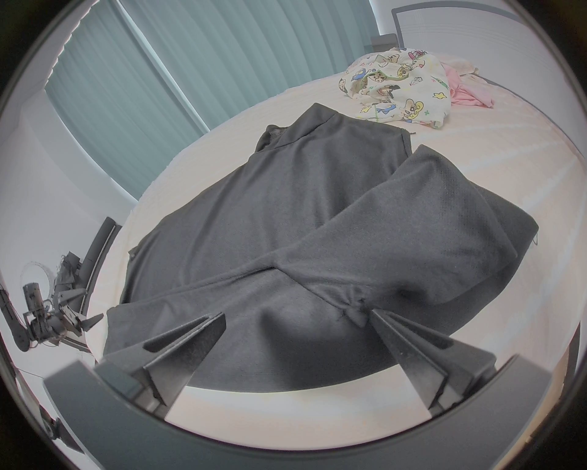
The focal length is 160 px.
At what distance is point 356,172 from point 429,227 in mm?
96

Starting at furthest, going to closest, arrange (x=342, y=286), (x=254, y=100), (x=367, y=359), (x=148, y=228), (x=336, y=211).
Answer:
(x=254, y=100) > (x=148, y=228) > (x=336, y=211) > (x=342, y=286) > (x=367, y=359)

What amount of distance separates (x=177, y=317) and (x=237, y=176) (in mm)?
232

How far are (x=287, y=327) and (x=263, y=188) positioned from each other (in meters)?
0.172

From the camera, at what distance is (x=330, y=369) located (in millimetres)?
78

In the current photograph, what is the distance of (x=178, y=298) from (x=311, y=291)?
0.539 feet

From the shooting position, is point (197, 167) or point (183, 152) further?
point (183, 152)

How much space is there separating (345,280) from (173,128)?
1921 mm

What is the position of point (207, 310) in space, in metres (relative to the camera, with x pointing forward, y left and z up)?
(0.138, 0.086, -0.075)

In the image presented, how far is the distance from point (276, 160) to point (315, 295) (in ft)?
0.689

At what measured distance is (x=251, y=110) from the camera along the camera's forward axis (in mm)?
779

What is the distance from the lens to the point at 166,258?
0.730 feet

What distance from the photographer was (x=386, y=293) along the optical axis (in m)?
0.092

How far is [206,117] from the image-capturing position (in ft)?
3.762

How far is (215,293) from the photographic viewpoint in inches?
5.70

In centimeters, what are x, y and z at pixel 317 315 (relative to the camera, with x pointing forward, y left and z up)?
(10.1, -1.7, -5.5)

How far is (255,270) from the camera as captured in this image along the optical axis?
14.2 cm

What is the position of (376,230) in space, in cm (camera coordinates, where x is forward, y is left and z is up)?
(11.3, -6.4, 0.3)

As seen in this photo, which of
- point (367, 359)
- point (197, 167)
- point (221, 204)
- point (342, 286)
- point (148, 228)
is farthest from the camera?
point (197, 167)

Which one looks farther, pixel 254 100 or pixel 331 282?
pixel 254 100

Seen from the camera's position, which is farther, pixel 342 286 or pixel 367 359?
pixel 342 286

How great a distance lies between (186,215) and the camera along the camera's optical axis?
271 millimetres

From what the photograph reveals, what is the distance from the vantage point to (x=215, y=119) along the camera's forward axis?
1.183 meters
